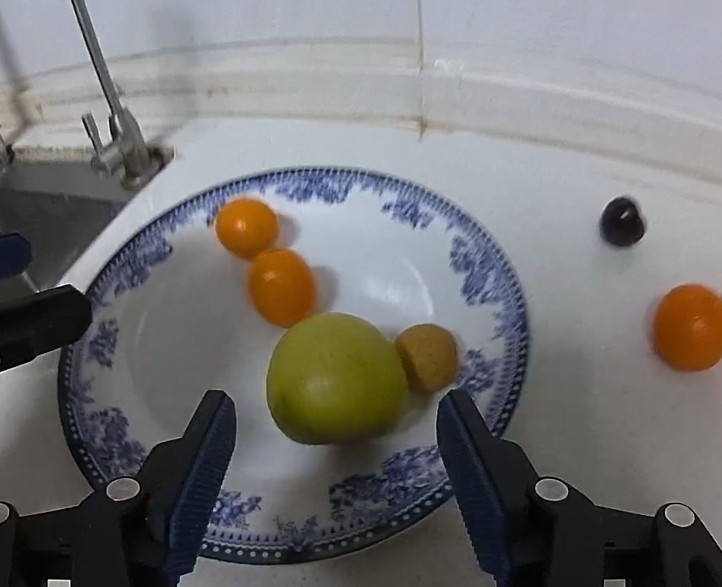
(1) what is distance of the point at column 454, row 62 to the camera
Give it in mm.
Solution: 295
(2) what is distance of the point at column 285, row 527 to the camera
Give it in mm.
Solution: 141
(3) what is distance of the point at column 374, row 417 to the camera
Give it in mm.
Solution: 144
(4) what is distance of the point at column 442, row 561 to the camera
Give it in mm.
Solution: 139
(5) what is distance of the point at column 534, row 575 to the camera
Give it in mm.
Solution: 68
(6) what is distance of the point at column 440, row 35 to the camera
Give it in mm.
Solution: 285
